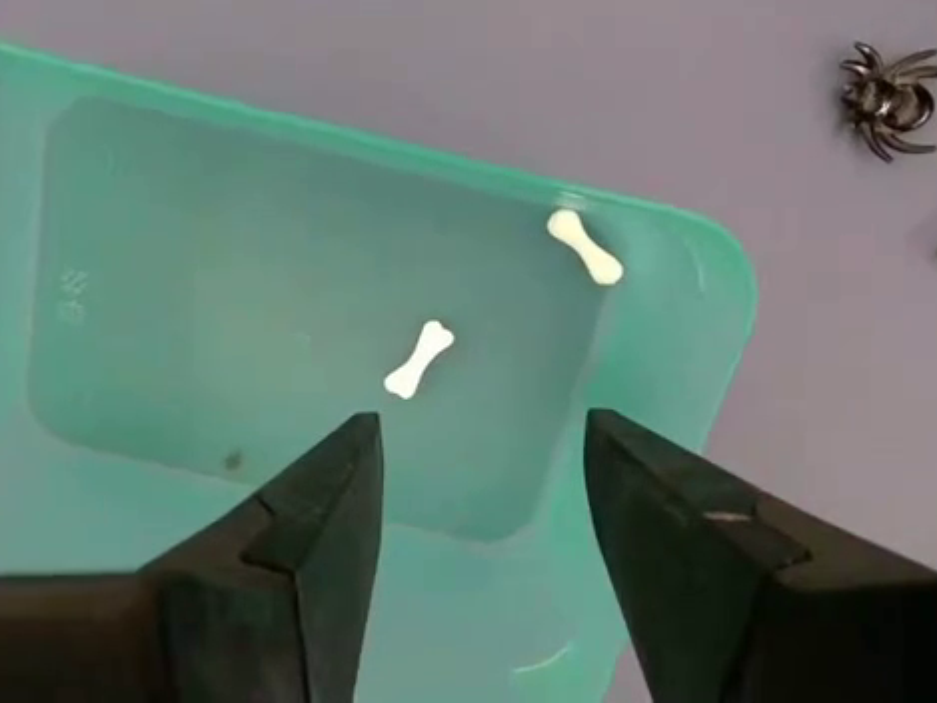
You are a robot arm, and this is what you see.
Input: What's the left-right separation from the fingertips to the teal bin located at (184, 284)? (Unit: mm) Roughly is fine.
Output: Left by 81 mm.
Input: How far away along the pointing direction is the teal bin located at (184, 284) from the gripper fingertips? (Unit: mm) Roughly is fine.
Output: 93 mm.
